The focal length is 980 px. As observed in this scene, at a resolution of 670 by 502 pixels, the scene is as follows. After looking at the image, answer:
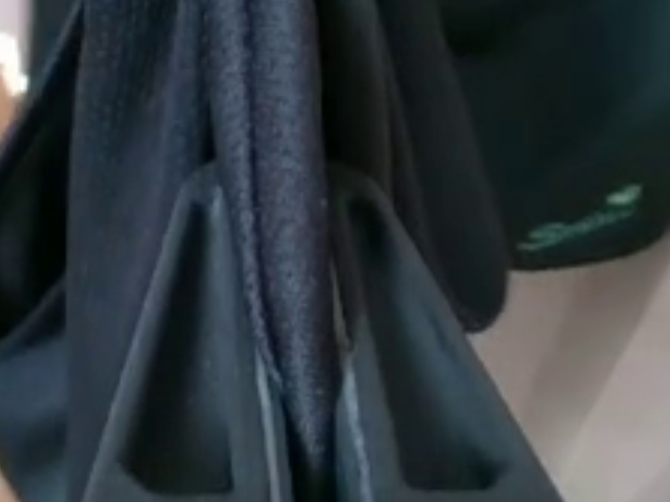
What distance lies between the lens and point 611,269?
0.89m

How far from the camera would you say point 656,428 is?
97.8 cm

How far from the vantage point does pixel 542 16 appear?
624 mm

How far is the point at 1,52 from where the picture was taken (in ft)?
5.64

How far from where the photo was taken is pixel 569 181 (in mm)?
712

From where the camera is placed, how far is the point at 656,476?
1.04m

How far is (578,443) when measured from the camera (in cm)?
100.7
